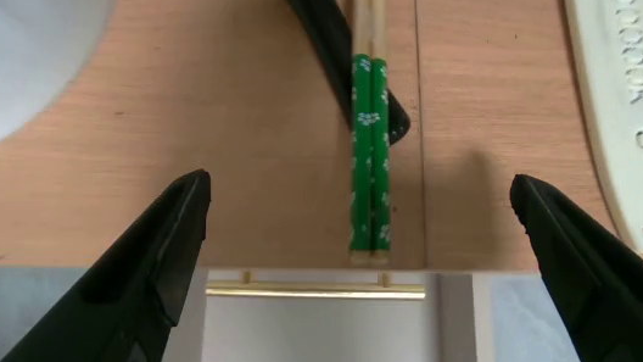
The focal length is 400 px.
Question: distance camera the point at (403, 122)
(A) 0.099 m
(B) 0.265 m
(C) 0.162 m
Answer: C

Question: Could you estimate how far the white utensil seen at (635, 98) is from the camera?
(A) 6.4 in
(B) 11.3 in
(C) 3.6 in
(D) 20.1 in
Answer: A

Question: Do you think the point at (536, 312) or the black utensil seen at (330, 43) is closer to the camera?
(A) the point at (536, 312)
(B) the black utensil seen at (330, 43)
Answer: B

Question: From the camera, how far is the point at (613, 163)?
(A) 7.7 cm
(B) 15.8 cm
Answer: B

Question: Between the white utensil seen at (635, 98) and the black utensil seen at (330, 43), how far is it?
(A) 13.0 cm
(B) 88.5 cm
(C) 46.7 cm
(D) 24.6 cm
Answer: A

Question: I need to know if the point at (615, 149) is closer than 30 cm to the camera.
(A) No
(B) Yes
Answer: B

